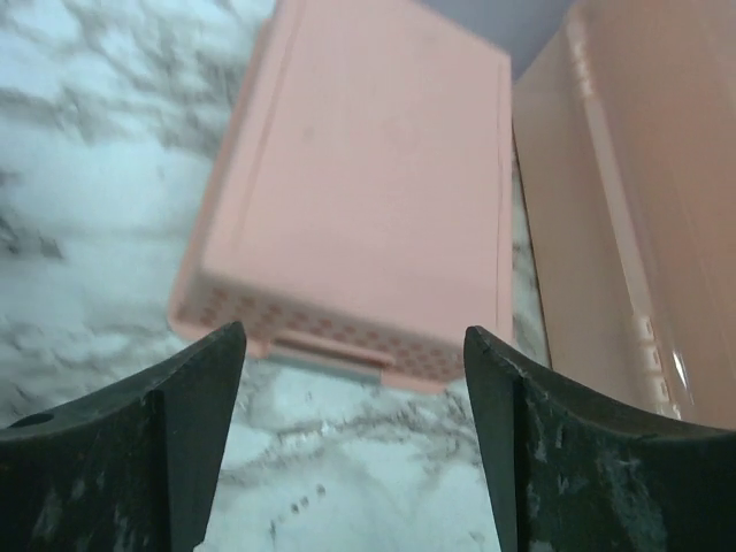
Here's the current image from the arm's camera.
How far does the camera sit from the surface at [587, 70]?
Around 37.4 cm.
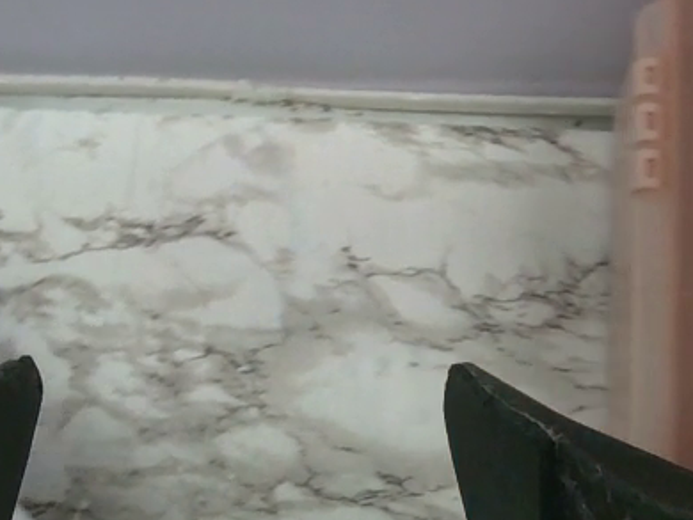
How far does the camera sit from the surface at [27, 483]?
Around 34.7 cm.
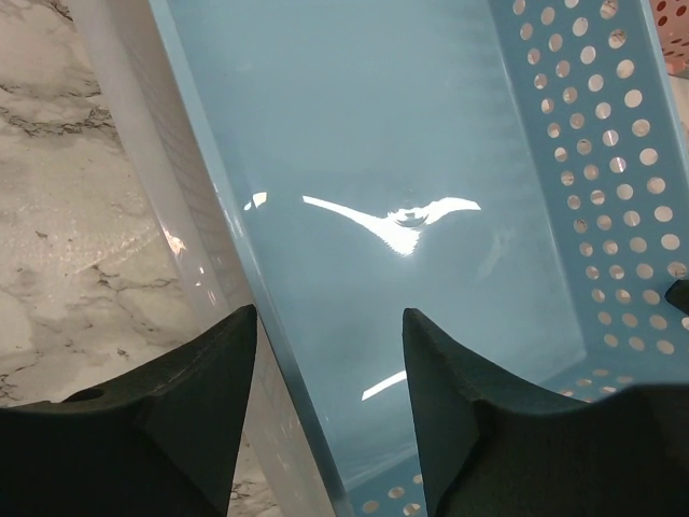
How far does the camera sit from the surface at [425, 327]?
Around 11.9 cm.
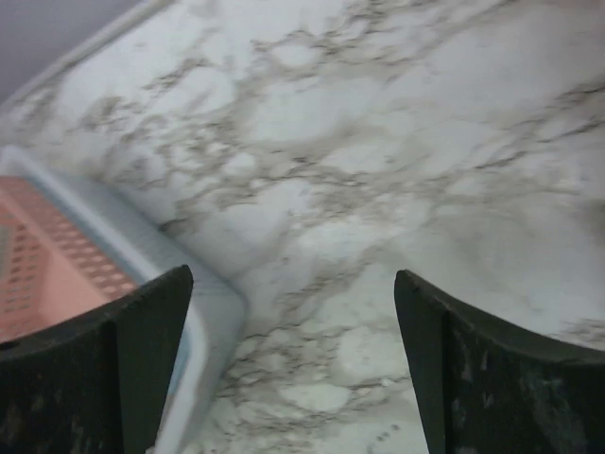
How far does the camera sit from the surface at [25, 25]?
Around 44.0 cm.
